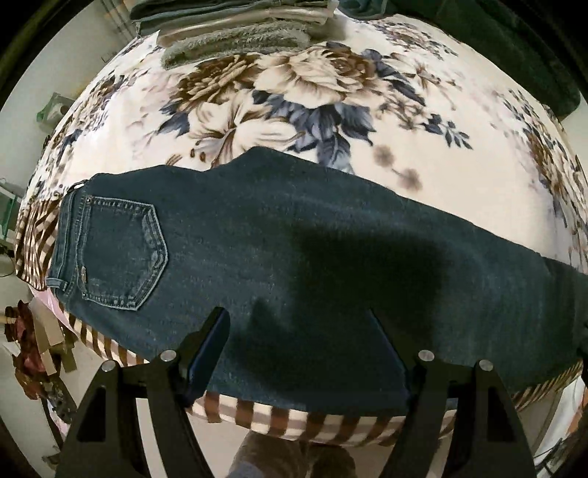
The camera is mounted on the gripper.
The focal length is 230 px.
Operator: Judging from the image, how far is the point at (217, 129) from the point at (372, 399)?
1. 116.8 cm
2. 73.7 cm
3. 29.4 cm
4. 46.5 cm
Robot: 3.
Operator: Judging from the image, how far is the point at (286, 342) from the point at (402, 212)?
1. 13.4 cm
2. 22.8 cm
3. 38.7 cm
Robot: 1.
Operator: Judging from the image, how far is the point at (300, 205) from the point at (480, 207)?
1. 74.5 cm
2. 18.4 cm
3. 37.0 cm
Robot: 2.
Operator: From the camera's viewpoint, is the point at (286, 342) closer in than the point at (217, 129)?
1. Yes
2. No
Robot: 1.
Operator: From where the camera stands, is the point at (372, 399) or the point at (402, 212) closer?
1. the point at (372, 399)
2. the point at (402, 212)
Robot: 1.
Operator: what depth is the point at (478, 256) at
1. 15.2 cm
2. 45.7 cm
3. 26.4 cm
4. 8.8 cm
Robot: 1.
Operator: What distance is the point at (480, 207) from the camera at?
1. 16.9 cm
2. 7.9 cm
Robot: 1.
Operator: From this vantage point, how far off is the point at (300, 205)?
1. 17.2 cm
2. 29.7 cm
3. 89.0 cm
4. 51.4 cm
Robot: 1.
